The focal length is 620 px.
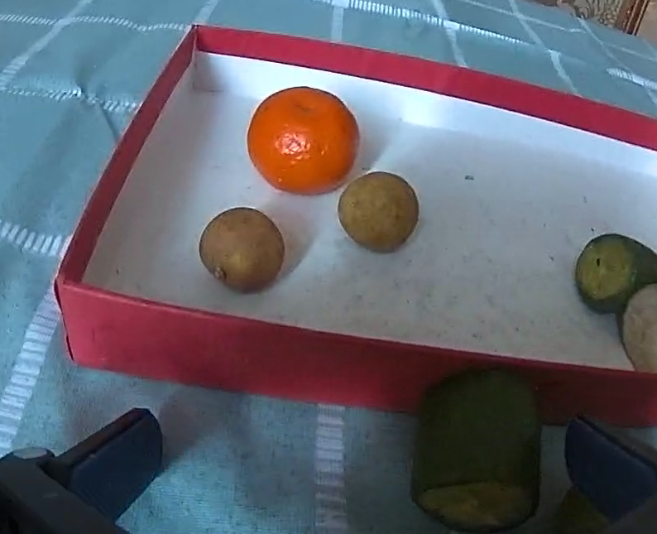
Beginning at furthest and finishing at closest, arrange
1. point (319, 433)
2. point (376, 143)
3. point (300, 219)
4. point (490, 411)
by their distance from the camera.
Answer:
point (376, 143) > point (300, 219) > point (319, 433) > point (490, 411)

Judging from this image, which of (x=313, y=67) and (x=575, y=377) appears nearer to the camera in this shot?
(x=575, y=377)

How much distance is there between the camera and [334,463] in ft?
0.534

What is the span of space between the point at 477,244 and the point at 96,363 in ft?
0.504

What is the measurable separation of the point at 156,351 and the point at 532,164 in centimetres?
22.2

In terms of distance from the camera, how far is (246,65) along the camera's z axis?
29.5cm

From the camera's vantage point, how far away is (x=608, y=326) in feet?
0.733

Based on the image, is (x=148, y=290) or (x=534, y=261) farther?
(x=534, y=261)

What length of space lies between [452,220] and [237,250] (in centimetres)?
10.4

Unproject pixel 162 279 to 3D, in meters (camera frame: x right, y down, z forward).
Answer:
(-0.055, 0.004, 0.198)

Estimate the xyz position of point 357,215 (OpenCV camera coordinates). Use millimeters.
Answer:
(10, -18, 215)

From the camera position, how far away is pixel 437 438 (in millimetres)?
149

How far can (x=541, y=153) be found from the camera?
0.314 m

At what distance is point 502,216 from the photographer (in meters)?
0.264

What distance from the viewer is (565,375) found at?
0.520 feet

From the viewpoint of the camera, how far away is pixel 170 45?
34.2 cm

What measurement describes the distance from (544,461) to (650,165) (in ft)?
0.754

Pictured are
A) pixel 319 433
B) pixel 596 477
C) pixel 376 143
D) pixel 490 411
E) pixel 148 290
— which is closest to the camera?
pixel 596 477

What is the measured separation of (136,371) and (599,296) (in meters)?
0.168

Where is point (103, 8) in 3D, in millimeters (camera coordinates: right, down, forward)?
(-155, -174, 375)

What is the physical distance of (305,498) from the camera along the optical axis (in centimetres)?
15.2

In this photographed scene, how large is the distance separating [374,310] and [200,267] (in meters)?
0.060

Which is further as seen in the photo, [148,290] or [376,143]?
[376,143]
